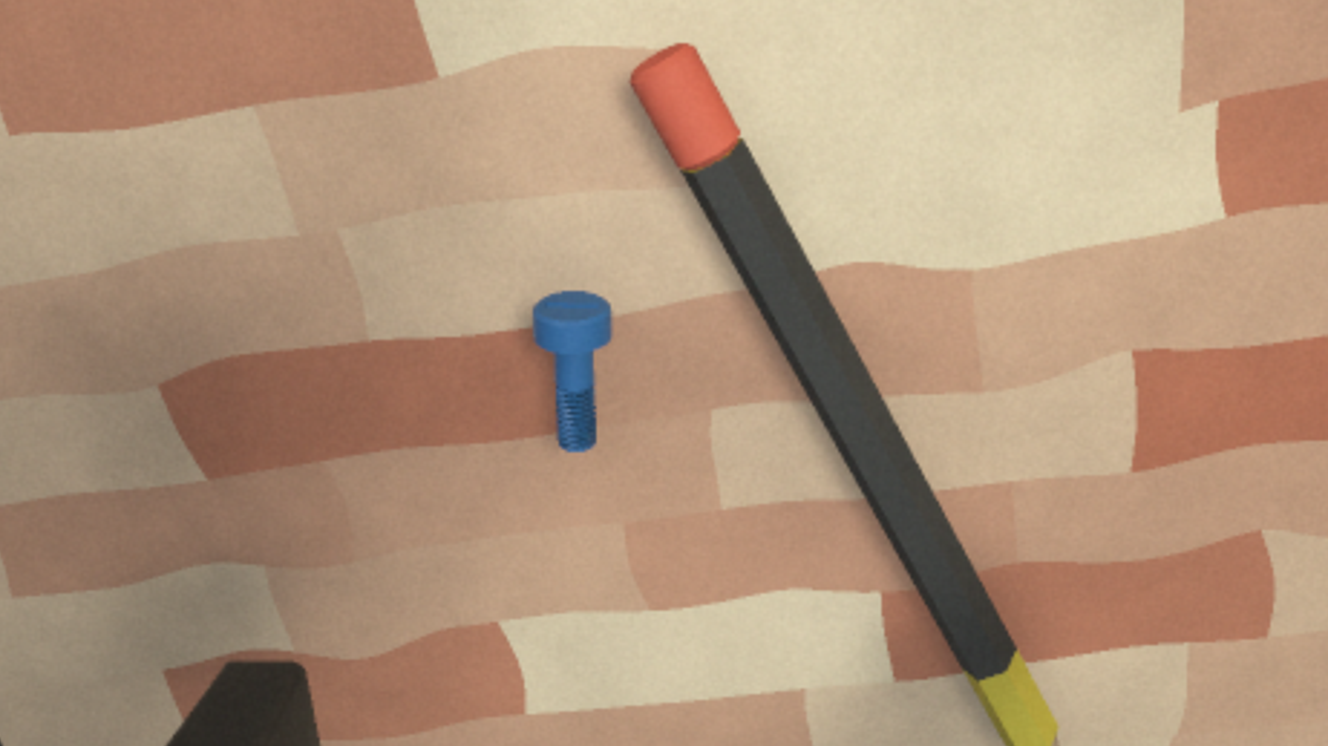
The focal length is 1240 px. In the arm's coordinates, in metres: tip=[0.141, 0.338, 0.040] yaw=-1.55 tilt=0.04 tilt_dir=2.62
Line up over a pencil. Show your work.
Pencil: at (845, 396)
Where the gripper would land: (815, 370)
Offset right in the image ~ 0.004 m
Offset up in the image ~ -0.004 m
Image right, in the arm's axes = (cos(yaw), sin(yaw)) = (cos(-1.55), sin(-1.55)) = (0.021, -1.000)
Image up, in the arm's axes = (-sin(yaw), cos(yaw)) = (1.000, 0.021)
Move = offset right * image right + offset up * image up = 0.004 * (0.021, -1.000) + (-0.004) * (1.000, 0.021) = (-0.004, -0.004) m
Target = tip + move = (0.141, 0.338) + (-0.004, -0.004) = (0.137, 0.334) m
Length of the move = sqrt((-0.004)**2 + (-0.004)**2) = 0.006 m
Lined up before moving (within 0.02 m)? 0.006 < 0.02, so yes
